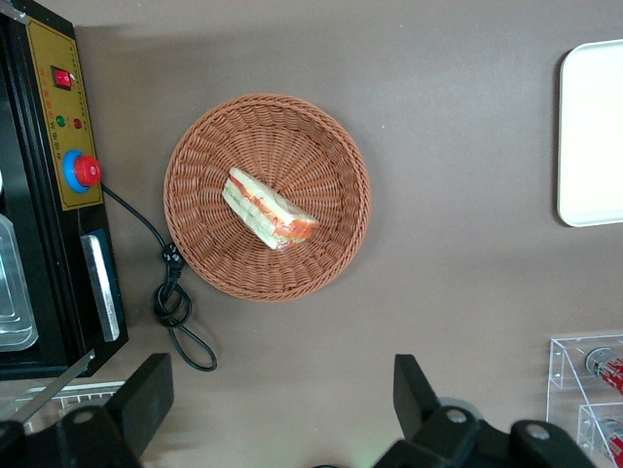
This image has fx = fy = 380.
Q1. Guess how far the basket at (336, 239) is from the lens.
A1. It's roughly 57.3 centimeters from the lens.

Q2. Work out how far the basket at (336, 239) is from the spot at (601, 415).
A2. The distance is about 57.0 centimeters.

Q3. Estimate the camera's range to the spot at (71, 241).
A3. That's 48.5 centimeters.

